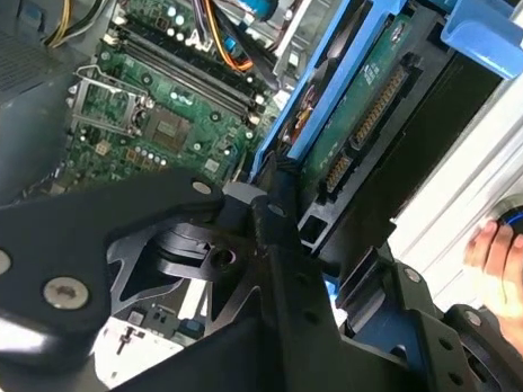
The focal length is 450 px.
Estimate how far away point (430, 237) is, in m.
0.538
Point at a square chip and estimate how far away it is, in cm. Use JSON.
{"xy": [168, 128], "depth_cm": 46.2}
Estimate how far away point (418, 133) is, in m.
0.117
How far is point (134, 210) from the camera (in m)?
0.090
